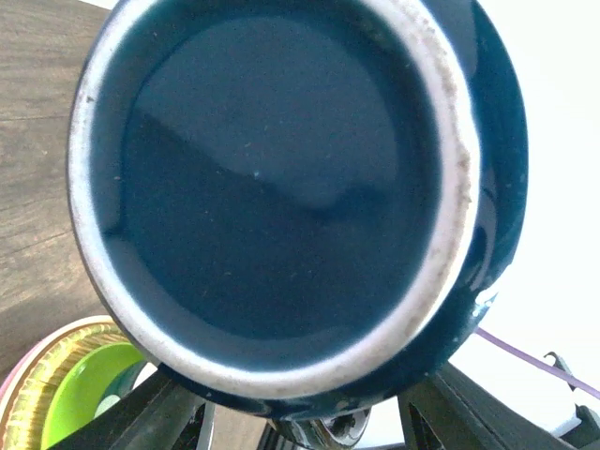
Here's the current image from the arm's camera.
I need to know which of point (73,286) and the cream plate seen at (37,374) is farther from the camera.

Point (73,286).

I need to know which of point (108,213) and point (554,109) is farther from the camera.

Point (554,109).

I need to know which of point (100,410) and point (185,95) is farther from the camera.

Point (100,410).

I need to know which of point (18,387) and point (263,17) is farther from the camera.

Point (18,387).

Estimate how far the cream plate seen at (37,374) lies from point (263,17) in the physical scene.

About 333 mm.

